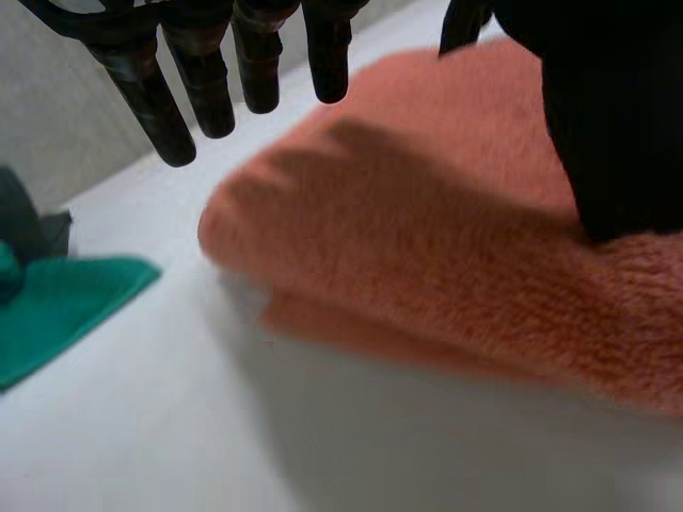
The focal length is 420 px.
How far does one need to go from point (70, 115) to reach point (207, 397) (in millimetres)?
554

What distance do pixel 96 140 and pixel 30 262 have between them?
1.185 ft

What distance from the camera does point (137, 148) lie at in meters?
0.608

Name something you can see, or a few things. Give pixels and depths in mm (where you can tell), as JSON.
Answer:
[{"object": "orange towel", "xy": [427, 245]}, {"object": "green cloth", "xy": [53, 309], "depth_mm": 260}]

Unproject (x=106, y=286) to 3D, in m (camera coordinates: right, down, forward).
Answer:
(-0.145, 0.016, 0.256)

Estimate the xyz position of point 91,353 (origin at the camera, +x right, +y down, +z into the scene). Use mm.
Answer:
(-130, 49, 215)

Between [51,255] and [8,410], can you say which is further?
[51,255]

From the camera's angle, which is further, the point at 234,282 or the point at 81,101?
the point at 81,101

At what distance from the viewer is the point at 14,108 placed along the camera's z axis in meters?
0.520

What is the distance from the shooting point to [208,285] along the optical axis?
22.7 centimetres

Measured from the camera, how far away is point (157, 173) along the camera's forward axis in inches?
19.13

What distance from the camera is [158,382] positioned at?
180mm

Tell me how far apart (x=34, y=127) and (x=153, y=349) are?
19.81 inches

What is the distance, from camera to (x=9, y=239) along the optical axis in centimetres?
27.4

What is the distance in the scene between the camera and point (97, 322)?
232 millimetres

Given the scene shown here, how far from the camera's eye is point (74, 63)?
0.540 meters
